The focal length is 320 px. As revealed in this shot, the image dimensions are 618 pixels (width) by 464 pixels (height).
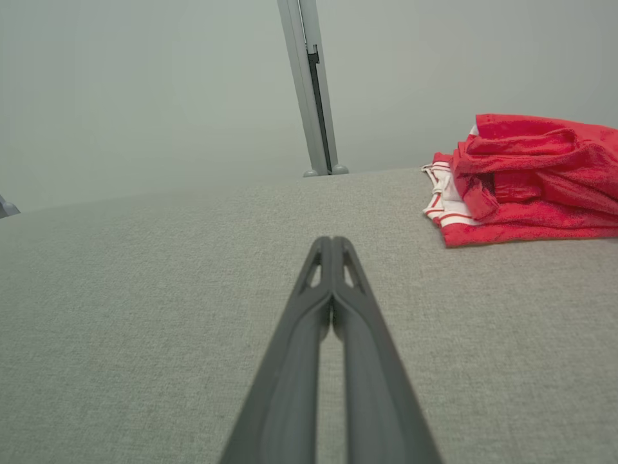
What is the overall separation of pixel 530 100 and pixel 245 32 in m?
0.56

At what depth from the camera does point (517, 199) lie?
0.26 meters

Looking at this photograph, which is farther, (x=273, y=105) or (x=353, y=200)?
(x=273, y=105)

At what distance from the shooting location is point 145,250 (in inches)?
13.75

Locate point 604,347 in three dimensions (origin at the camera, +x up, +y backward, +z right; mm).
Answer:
(-71, -171, 179)

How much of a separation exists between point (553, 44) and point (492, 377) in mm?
636

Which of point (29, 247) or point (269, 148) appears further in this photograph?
point (269, 148)

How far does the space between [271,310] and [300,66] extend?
529mm

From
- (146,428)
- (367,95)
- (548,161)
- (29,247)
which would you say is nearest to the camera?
(146,428)

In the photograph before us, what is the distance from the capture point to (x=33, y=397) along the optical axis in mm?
230

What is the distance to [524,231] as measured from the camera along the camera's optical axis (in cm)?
24.9

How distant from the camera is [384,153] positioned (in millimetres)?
689

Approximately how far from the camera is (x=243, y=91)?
2.142 ft

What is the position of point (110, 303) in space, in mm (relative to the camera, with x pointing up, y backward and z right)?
(-63, -290, -176)

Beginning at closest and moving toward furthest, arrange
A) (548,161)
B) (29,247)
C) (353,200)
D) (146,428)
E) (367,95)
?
1. (146,428)
2. (548,161)
3. (353,200)
4. (29,247)
5. (367,95)

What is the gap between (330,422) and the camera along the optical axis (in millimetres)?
174

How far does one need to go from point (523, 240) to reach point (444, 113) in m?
0.45

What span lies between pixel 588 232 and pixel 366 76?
0.49 meters

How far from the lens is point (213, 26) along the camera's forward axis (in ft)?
1.94

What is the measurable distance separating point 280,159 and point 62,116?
530 millimetres

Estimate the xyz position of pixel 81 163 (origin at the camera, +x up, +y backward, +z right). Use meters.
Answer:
(0.177, -0.839, -0.585)

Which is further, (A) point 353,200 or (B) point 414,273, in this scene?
(A) point 353,200

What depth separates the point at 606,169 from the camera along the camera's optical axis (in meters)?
0.22
